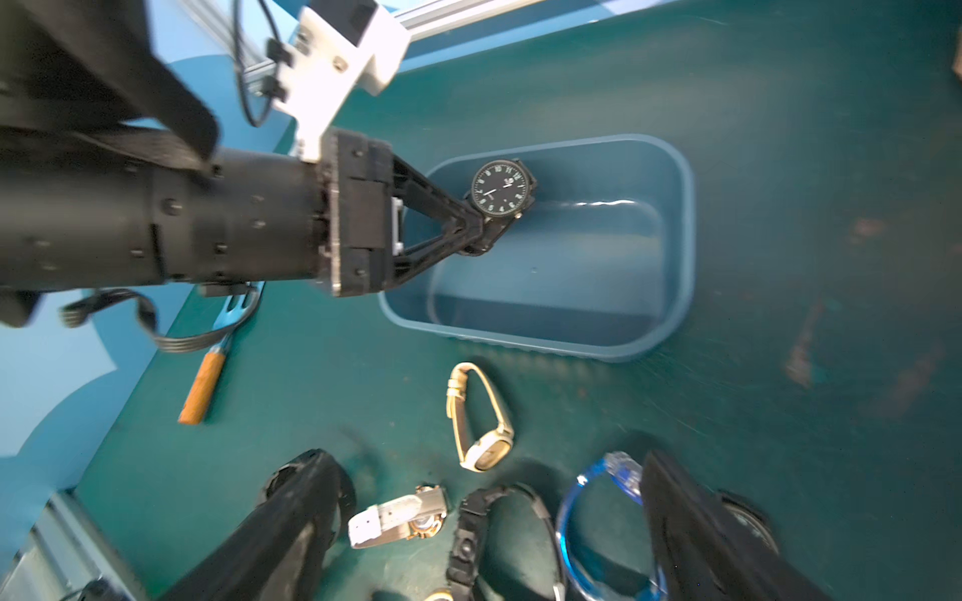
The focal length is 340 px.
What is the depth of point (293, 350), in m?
0.413
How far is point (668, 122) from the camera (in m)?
0.334
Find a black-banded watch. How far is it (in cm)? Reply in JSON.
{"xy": [500, 536], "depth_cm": 24.5}
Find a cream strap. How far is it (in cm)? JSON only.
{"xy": [478, 410], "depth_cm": 29.1}
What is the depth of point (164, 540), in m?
0.369
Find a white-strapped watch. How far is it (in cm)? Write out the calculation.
Location: (395, 520)
Edges: (347, 524), (446, 508)
Span in the image = √((446 - 347)² + (524 - 508)²) = 100 px
Physical span ≈ 7.2 cm
Distance from the camera = focal length × physical span / span in the image = 340 × 7.2 / 100 = 24.5 cm
